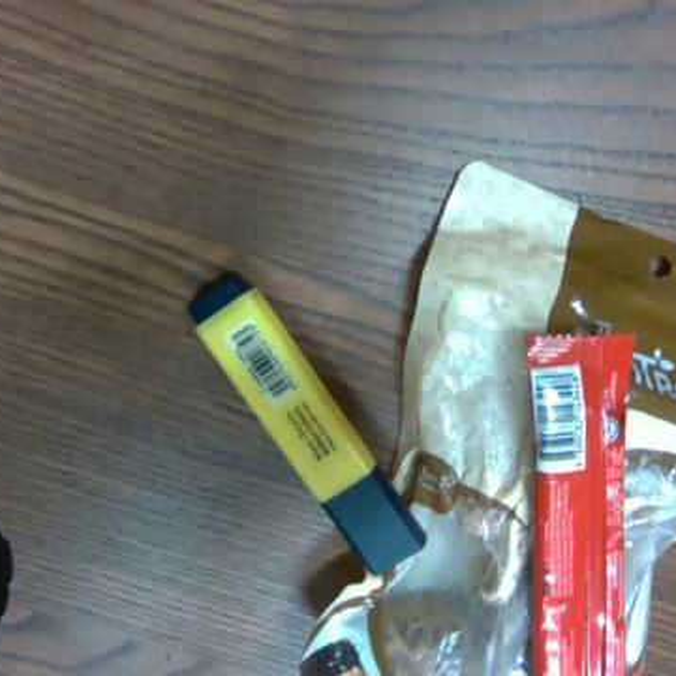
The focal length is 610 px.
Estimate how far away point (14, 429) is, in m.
0.226
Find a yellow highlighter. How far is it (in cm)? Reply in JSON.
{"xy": [303, 423], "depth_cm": 20.7}
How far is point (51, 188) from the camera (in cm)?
20.8
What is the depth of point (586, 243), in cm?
21.0
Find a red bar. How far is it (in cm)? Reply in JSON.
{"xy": [581, 498], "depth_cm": 19.0}
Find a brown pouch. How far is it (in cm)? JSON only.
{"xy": [671, 357], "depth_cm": 20.2}
